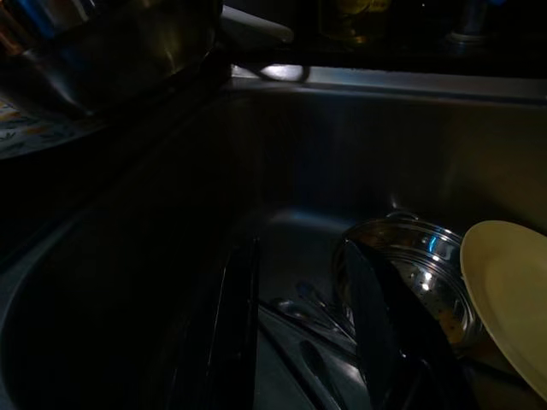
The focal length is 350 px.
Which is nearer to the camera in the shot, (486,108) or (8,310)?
(8,310)

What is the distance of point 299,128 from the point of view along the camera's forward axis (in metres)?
0.398

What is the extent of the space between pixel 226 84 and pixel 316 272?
0.246m

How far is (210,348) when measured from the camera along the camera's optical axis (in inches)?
2.65

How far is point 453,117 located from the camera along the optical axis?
1.131ft

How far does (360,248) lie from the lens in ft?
0.317

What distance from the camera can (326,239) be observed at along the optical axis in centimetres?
44.3

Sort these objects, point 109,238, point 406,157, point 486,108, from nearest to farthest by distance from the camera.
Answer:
point 109,238, point 486,108, point 406,157

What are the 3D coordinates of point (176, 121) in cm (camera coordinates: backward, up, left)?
(-32.1, 7.0, 8.8)

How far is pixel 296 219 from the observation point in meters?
0.459

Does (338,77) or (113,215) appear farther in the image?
(338,77)

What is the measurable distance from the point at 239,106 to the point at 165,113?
88 millimetres

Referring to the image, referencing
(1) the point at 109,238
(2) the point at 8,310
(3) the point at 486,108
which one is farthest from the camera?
(3) the point at 486,108

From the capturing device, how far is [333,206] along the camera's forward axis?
17.69 inches

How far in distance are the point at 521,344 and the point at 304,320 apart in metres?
0.194

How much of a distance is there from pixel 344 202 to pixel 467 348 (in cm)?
20.7

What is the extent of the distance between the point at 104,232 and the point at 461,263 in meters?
0.294

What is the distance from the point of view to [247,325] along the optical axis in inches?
2.88

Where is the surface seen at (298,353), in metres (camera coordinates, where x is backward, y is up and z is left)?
(-0.341, -0.158, -0.028)

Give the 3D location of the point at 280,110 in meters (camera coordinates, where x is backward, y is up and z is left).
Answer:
(-0.389, 0.098, -0.011)

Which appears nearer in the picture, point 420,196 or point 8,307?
point 8,307

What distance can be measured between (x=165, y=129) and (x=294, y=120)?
152mm

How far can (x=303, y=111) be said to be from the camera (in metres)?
0.386
